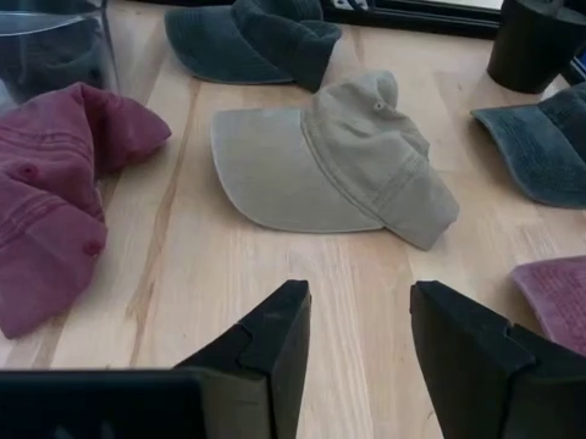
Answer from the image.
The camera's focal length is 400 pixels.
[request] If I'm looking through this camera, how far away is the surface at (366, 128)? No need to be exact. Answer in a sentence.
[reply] The camera is 0.33 m from the surface at (366, 128).
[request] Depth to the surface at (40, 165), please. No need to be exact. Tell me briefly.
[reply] 0.25 m.
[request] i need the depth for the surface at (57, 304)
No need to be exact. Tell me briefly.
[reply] Looks like 0.25 m.
